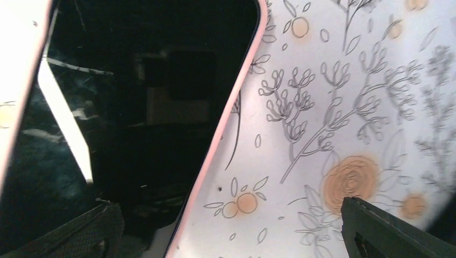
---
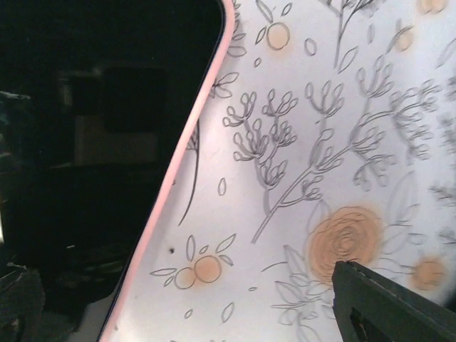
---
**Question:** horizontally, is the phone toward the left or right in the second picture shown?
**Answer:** left

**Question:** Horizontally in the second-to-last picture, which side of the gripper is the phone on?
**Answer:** left

